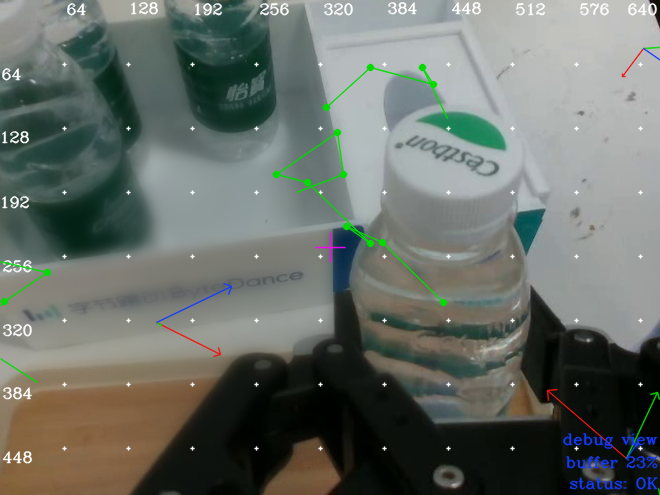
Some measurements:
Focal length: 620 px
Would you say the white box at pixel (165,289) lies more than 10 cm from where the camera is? yes
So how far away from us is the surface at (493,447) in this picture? 11.1 cm, roughly.
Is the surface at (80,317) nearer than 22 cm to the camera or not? no
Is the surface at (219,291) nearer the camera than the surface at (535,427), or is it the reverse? The closer one is the surface at (535,427).
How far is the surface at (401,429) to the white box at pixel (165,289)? About 25.9 cm.
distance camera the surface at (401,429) The surface at (401,429) sits about 10.4 cm away.
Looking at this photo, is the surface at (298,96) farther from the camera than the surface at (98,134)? yes
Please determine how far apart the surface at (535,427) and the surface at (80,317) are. roughly 29.3 cm
